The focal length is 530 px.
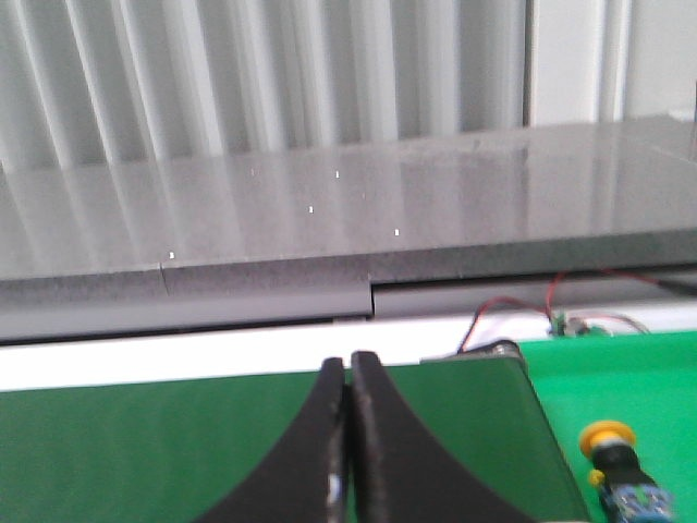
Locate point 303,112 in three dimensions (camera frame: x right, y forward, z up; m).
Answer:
(-0.082, 1.061, 0.269)

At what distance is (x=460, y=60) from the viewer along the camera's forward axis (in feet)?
3.29

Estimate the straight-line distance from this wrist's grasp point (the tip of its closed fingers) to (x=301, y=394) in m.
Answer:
0.29

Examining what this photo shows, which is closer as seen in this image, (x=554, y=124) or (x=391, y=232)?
(x=391, y=232)

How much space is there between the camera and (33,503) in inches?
12.92

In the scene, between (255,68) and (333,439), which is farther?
(255,68)

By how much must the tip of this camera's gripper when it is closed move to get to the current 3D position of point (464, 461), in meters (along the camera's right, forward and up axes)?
(0.069, 0.210, -0.096)

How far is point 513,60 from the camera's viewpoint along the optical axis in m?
1.01

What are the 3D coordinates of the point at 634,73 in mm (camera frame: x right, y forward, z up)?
(549, 1027, 332)

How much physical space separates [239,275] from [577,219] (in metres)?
0.38

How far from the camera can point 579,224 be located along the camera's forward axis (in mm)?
584

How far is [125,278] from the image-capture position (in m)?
0.60

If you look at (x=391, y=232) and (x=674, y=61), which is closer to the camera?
(x=391, y=232)

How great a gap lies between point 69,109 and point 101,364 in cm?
70.1

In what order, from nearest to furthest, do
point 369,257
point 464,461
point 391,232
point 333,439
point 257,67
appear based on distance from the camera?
point 333,439
point 464,461
point 369,257
point 391,232
point 257,67

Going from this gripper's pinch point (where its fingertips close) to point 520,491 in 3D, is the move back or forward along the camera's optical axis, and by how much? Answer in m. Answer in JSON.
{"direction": "forward", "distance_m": 0.186}

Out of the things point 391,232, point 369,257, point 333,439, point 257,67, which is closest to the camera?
point 333,439

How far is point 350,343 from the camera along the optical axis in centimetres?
57.9

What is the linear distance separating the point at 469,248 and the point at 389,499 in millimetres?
519

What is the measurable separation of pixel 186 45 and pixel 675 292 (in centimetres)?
88.3

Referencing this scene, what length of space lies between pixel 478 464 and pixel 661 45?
0.99 meters

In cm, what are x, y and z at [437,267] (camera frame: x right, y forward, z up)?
(9.9, 57.7, -2.0)

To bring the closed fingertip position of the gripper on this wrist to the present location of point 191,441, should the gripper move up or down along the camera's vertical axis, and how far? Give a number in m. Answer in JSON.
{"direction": "down", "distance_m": 0.099}

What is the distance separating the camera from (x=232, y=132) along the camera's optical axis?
1.07m

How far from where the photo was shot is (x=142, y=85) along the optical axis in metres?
1.02

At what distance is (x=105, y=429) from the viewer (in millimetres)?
385

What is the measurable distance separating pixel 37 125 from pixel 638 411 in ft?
3.82
